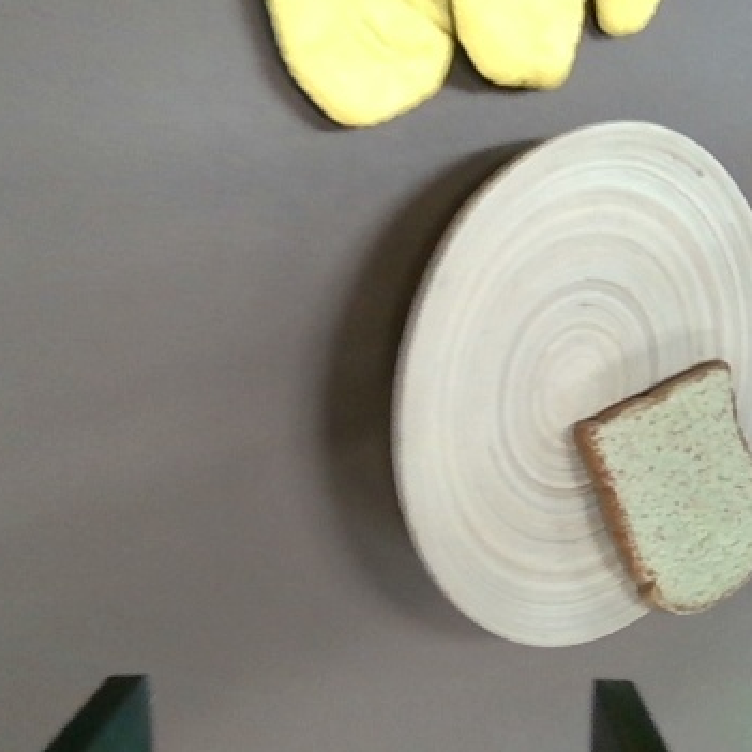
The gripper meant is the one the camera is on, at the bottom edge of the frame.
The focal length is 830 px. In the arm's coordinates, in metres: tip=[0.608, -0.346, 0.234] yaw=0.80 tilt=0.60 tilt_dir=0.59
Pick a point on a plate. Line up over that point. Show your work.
Plate: pixel (603, 271)
Where the gripper would land: (92, 474)
Offset right in the image ≈ 0.285 m
Offset up in the image ≈ 0.078 m
Image right, in the arm's axes = (cos(yaw), sin(yaw)) = (cos(0.80), sin(0.80)) = (0.697, 0.717)
Image up, in the arm's axes = (-sin(yaw), cos(yaw)) = (-0.717, 0.697)
Move = offset right × image right + offset up × image up = 0.285 × (0.697, 0.717) + 0.078 × (-0.717, 0.697) = (0.143, 0.259) m
Target = tip + move = (0.608, -0.346) + (0.143, 0.259) = (0.751, -0.087) m
Length of the move = √(0.143² + 0.259²) = 0.296 m
Lined up before moving (within 0.02 m)? 0.296 ≥ 0.02, so no
